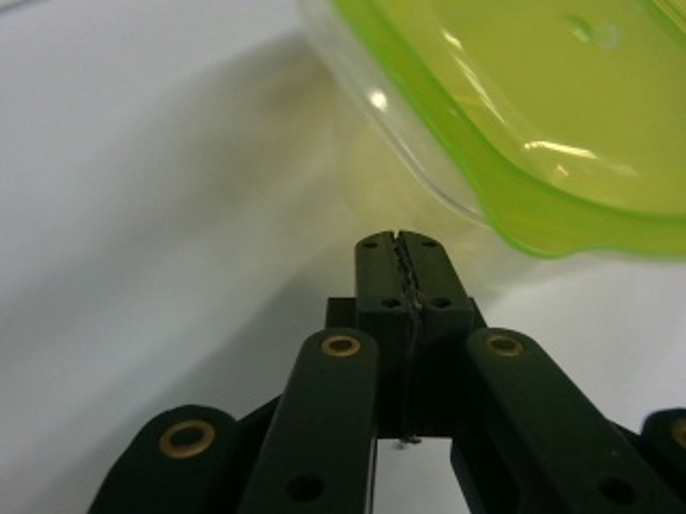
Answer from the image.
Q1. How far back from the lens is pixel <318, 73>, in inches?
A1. about 5.9 inches

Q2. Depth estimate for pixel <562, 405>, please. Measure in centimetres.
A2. about 6.0 centimetres

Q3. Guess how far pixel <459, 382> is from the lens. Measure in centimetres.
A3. about 7.6 centimetres

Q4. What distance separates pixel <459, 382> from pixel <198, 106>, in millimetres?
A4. about 107 millimetres

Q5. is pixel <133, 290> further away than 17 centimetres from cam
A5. no

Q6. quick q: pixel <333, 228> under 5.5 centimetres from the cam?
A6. no

